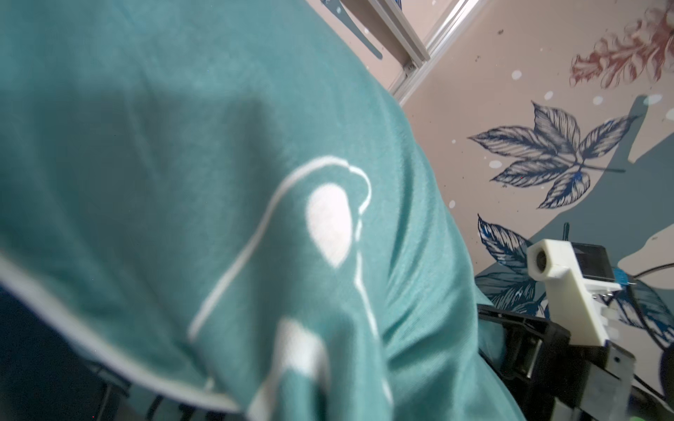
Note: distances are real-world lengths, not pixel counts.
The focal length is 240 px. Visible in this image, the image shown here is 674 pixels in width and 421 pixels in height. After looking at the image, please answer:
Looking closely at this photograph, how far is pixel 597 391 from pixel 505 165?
1.317ft

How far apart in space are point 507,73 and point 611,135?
0.194m

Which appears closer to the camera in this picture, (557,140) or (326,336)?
(326,336)

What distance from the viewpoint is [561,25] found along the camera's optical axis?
41.3 cm

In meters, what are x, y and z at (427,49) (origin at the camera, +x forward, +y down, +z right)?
(0.553, -0.345, 0.217)

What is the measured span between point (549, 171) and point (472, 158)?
0.409 ft

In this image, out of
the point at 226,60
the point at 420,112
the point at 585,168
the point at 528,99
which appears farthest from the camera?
the point at 420,112

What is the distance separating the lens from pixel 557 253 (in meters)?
0.184

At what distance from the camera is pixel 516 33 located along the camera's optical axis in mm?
457

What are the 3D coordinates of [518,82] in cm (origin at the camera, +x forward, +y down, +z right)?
(44.9, -22.2, 35.0)

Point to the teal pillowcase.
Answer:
[302, 363]

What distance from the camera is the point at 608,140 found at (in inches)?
14.43

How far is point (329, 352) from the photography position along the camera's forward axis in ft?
0.220

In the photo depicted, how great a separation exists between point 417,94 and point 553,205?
365mm

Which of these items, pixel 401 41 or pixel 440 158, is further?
pixel 440 158

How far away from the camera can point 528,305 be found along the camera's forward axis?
42.2cm

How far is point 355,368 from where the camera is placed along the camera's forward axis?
0.220ft

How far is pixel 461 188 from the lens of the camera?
50.7cm
